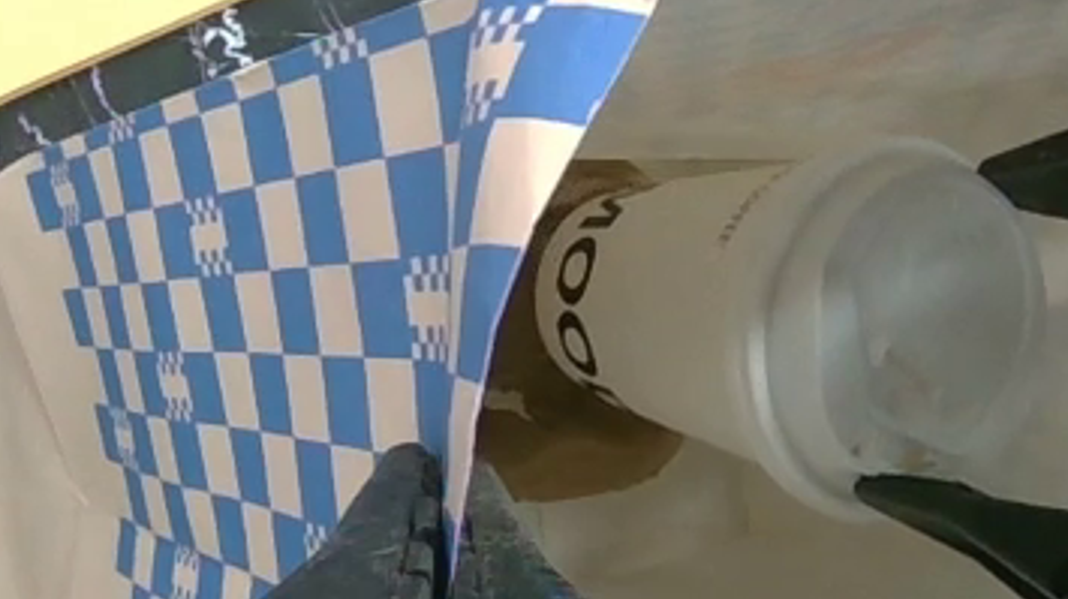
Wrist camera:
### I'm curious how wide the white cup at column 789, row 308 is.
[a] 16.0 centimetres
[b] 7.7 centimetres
b

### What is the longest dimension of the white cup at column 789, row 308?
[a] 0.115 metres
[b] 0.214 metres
a

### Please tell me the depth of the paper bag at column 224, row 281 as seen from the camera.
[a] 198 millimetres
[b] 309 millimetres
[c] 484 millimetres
a

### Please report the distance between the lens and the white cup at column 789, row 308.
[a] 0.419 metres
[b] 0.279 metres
b

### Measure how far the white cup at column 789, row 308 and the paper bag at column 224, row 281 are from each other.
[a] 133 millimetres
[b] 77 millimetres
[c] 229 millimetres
a

